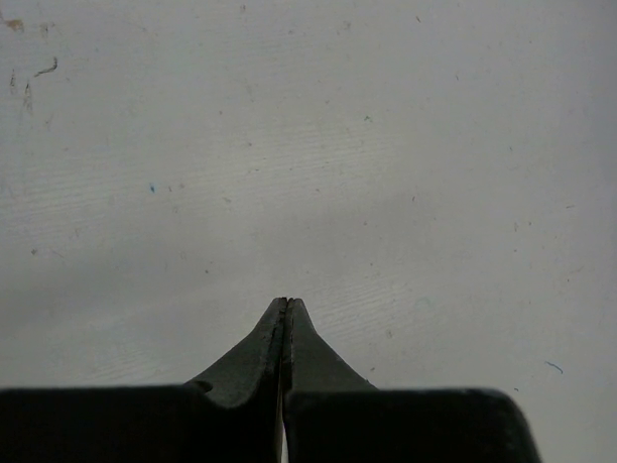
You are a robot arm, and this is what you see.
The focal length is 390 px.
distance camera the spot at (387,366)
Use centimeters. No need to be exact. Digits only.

30

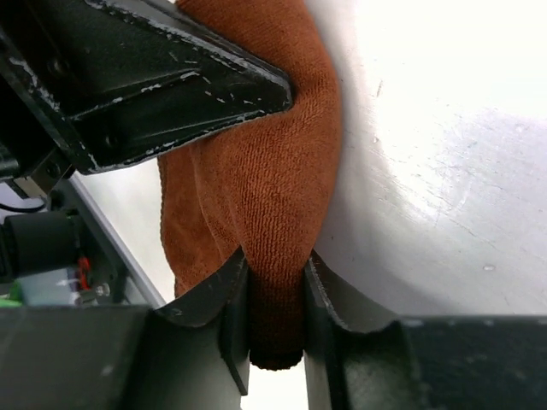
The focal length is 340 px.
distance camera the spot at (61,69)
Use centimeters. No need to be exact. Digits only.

11

